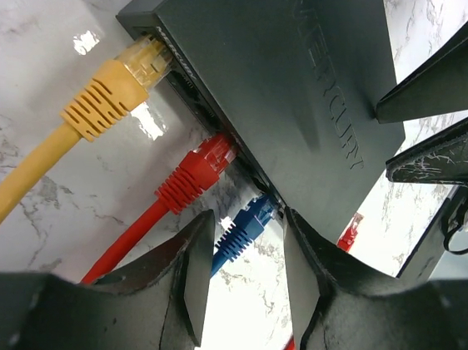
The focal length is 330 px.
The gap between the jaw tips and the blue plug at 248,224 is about 0.4 cm.
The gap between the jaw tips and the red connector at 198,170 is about 4.0 cm.
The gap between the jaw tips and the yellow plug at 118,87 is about 8.1 cm.
